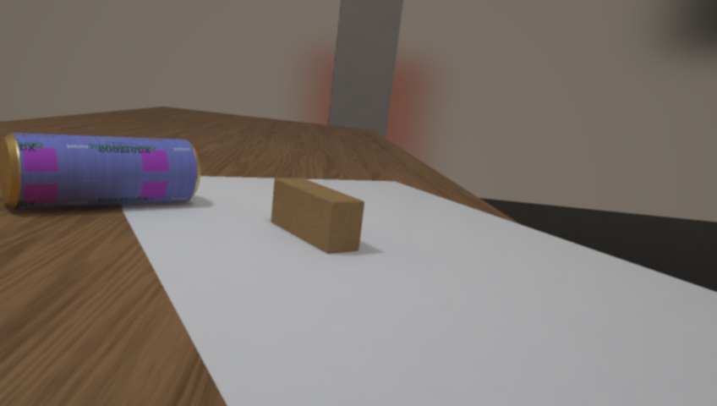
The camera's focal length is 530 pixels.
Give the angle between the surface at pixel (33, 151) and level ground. 50°
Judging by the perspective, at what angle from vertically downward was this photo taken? 79°
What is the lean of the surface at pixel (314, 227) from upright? 0°
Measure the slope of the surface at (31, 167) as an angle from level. 75°
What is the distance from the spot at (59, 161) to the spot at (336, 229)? 19.9 cm
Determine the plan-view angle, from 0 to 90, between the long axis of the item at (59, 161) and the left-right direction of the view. 41°
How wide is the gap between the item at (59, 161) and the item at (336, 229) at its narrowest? 6.9 cm
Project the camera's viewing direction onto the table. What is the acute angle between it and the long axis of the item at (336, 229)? 37°
